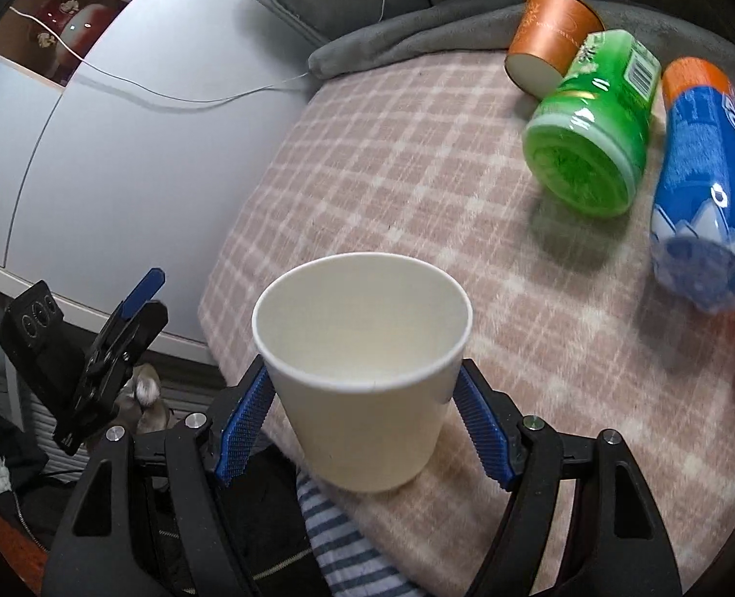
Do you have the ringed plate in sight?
No.
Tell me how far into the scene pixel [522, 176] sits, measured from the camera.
About 16.4 cm.
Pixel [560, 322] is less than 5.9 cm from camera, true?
No.
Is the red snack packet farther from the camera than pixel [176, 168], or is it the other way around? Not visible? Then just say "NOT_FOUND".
NOT_FOUND
